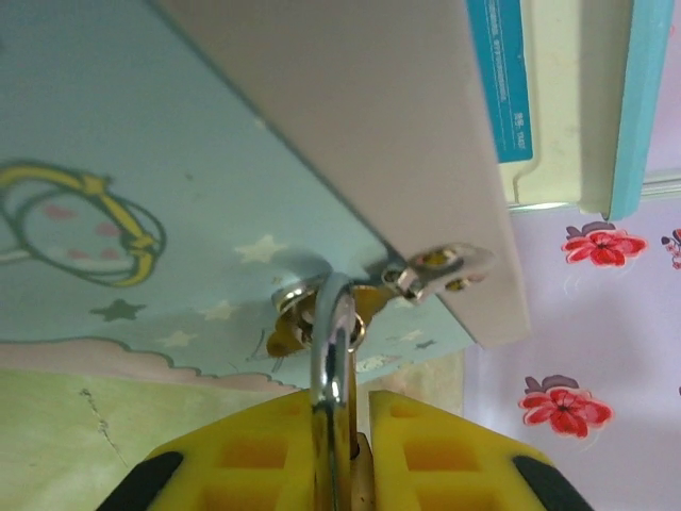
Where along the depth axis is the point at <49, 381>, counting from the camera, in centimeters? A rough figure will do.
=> ~11cm
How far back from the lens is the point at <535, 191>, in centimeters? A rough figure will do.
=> ~32cm
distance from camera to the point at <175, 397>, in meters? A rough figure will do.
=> ~0.14m
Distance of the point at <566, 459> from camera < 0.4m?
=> no
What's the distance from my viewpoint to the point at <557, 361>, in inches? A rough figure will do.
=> ~25in
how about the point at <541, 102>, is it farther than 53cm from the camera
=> no
